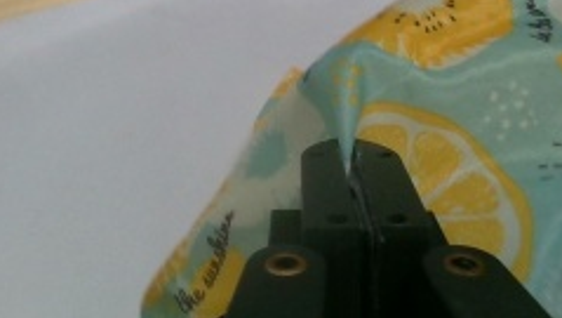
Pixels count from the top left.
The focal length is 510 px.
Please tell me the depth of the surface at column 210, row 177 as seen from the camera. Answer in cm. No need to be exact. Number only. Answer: 35
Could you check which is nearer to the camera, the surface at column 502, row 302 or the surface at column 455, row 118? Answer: surface at column 502, row 302
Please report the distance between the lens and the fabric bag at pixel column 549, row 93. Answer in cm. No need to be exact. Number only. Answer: 14
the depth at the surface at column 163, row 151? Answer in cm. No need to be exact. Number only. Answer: 35
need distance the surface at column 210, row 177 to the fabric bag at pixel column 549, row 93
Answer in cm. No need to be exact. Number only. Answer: 25
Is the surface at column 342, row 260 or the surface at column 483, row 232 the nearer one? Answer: surface at column 342, row 260
